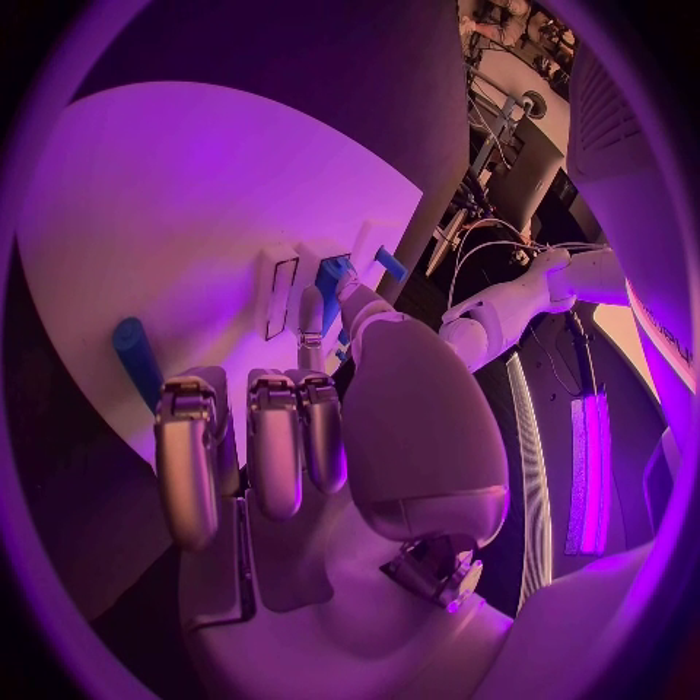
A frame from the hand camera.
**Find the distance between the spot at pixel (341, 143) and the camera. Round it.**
Close to 10 cm.

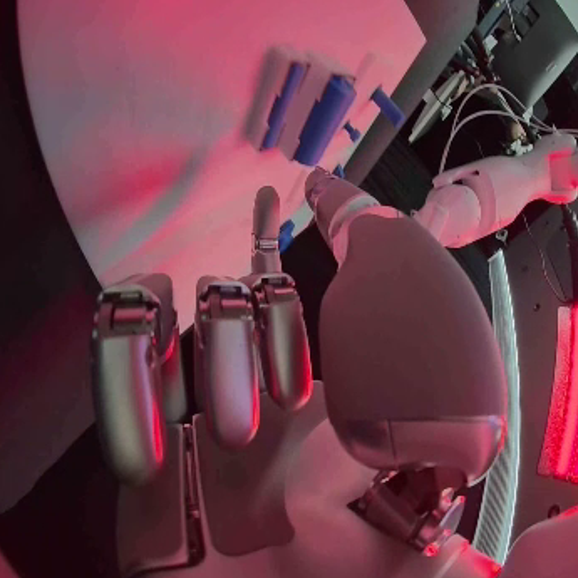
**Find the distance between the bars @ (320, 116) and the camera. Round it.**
Close to 13 cm.

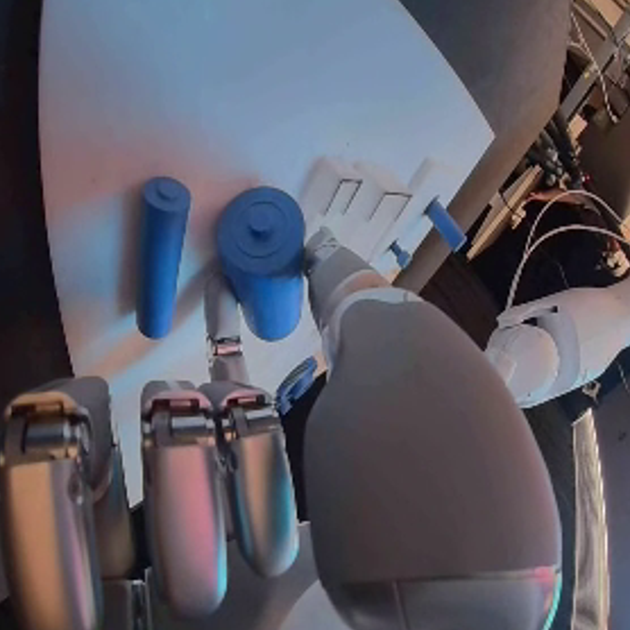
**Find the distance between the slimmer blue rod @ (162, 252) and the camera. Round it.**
Close to 8 cm.

